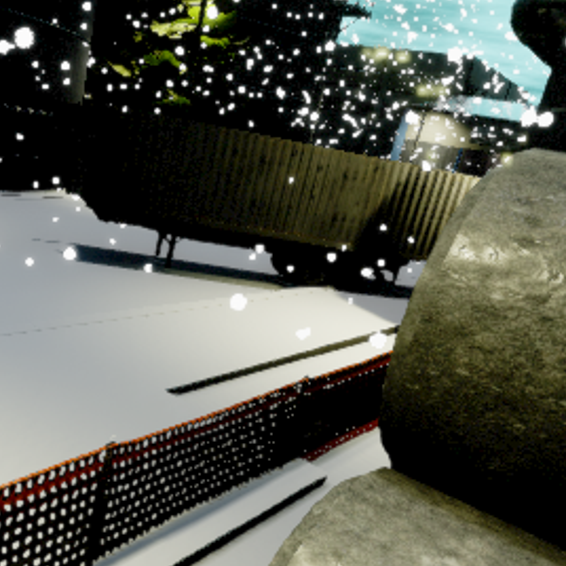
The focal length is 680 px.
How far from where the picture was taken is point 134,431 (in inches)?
291

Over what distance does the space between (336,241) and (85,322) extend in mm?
9234

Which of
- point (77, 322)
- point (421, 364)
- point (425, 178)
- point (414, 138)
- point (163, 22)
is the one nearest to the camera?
point (421, 364)

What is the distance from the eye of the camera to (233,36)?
3308 centimetres

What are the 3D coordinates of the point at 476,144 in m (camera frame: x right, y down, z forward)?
(15.21, -11.08, 62.78)

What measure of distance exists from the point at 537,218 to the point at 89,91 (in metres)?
36.9

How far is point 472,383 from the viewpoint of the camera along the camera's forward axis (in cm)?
343

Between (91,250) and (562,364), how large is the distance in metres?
16.3

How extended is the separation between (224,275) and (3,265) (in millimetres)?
6425

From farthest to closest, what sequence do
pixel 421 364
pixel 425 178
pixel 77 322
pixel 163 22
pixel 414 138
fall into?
pixel 414 138 → pixel 163 22 → pixel 425 178 → pixel 77 322 → pixel 421 364

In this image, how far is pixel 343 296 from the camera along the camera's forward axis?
60.0 ft

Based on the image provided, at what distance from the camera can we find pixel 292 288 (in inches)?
759

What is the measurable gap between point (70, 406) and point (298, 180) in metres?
11.4

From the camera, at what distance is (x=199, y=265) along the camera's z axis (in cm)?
1955

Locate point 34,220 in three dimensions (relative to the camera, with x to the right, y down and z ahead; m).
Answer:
(-7.89, -1.98, 20.60)

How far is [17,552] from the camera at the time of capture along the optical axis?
13.4 ft

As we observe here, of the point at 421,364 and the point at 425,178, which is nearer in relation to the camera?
the point at 421,364

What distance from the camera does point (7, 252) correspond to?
15643 millimetres

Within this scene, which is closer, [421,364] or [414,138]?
[421,364]

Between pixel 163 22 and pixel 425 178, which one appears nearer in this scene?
pixel 425 178

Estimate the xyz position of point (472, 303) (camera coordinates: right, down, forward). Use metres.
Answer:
(0.85, 0.12, 3.45)

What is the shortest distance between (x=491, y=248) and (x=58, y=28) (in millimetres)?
25560

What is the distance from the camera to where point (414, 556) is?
10.3 feet
